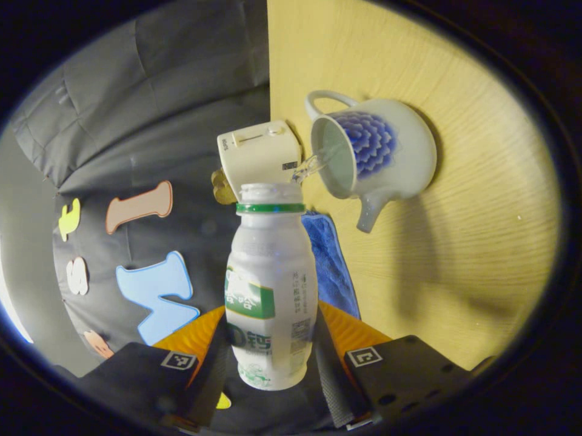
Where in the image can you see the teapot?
(371, 154)

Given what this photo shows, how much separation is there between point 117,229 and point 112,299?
1.058ft

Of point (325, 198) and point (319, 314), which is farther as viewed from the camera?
point (325, 198)

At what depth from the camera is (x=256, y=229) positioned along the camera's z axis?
0.321 feet

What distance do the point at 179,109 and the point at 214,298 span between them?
2.691ft

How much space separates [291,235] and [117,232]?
767mm

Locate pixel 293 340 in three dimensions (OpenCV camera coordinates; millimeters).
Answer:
(5, 87, 99)

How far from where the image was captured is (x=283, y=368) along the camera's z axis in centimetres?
9.9

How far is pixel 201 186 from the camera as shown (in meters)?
0.594

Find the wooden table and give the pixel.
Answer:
[459, 254]

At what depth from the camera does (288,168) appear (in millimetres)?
419

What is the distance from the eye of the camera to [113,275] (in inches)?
18.03

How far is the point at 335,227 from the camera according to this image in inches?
15.01

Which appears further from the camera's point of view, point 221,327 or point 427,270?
point 427,270

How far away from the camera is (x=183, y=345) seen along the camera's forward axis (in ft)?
0.233

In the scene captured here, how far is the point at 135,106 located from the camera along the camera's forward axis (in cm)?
47.3

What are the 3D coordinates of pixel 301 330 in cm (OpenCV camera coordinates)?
(0.9, 7.9, 10.1)

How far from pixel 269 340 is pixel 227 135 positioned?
43.7 cm

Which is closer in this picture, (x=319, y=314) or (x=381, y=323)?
(x=319, y=314)
